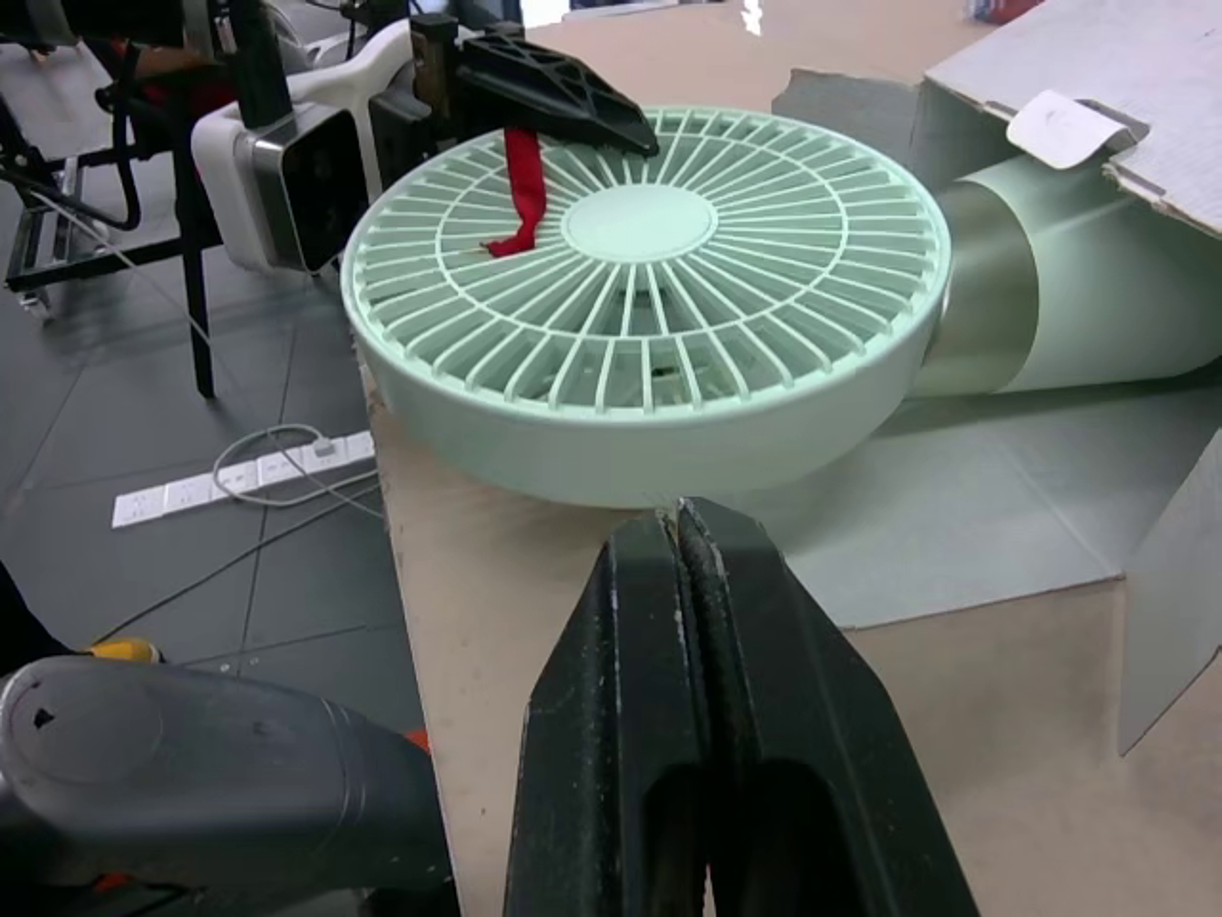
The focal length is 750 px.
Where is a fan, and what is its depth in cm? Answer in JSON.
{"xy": [715, 319], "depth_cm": 16.2}
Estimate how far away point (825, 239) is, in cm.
17.8
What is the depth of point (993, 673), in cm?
17.0
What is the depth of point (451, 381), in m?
0.15
